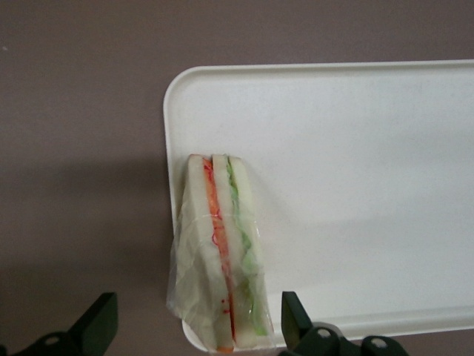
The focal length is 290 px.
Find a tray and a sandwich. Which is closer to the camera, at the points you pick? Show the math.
Tray: pixel (356, 151), depth ≈ 26.9 cm
Sandwich: pixel (219, 294), depth ≈ 18.3 cm
Compare the depths: 18.3 < 26.9
Closer: sandwich
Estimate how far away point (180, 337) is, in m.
0.289
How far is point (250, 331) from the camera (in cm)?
17.4
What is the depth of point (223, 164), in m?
0.255
